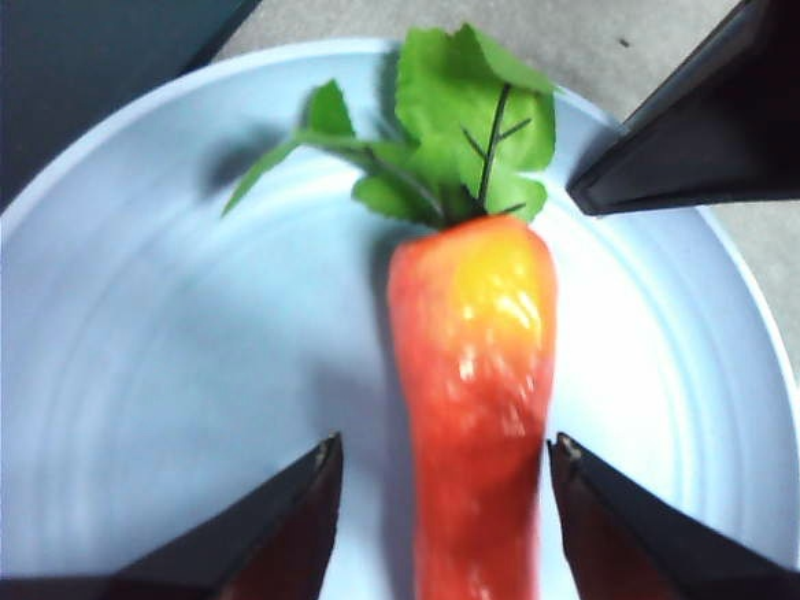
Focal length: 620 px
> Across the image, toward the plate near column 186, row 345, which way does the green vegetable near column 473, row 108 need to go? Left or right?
left
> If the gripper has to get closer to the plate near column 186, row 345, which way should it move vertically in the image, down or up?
up
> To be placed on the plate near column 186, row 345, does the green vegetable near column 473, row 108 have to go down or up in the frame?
down
